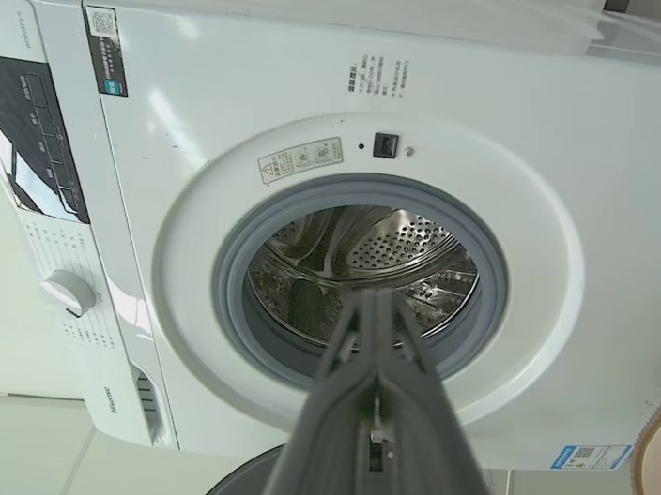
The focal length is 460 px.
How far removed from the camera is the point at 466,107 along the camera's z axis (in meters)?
0.39

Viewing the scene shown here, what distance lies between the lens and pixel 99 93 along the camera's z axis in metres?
0.41

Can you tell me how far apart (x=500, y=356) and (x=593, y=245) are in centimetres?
19.5

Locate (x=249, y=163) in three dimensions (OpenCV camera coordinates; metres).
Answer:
(-0.076, -0.078, 0.448)

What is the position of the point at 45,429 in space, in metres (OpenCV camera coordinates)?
(-0.944, 0.605, 1.551)

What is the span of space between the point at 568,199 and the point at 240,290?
360mm

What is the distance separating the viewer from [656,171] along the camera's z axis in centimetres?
41.2

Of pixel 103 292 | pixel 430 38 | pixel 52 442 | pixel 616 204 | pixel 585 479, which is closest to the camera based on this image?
pixel 430 38

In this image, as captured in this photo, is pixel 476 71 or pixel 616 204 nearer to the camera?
pixel 476 71

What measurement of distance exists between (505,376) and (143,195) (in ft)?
1.60

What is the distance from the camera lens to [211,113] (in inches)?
15.99

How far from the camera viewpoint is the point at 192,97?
1.310 feet

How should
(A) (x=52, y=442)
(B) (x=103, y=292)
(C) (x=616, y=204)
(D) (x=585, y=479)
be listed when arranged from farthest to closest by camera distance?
(A) (x=52, y=442) > (D) (x=585, y=479) > (B) (x=103, y=292) > (C) (x=616, y=204)

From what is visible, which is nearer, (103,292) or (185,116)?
(185,116)

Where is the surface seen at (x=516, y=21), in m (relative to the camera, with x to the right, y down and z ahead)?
(0.193, -0.236, 0.479)

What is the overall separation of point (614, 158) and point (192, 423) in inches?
24.28

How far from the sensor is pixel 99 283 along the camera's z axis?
52.5cm

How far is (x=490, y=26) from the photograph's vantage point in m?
0.43

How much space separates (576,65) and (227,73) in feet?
0.92

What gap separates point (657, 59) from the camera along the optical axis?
37.1 cm

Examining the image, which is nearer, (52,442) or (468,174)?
(468,174)

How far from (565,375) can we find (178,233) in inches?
19.70

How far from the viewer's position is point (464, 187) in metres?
0.45
